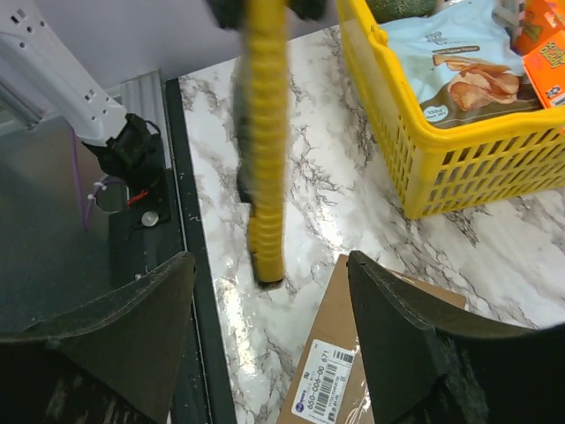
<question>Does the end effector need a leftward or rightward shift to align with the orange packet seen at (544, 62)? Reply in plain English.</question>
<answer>With respect to the fingers, the orange packet seen at (544, 62) is located on the right.</answer>
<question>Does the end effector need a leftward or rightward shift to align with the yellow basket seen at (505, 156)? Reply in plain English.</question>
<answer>With respect to the fingers, the yellow basket seen at (505, 156) is located on the right.</answer>
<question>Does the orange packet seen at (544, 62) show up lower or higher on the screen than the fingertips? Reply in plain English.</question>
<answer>The orange packet seen at (544, 62) is higher in the 2D image.</answer>
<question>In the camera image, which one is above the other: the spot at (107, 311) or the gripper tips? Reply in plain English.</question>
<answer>The gripper tips appear above the spot at (107, 311) in the camera image.</answer>
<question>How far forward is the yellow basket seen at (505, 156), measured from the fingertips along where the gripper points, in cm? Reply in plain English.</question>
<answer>The approach depth from the fingertips to the yellow basket seen at (505, 156) is about 19.7 cm.</answer>
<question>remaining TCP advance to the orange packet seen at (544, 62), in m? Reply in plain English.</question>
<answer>The fingertips would draw even with the orange packet seen at (544, 62) after a forward move of 0.275 m.</answer>
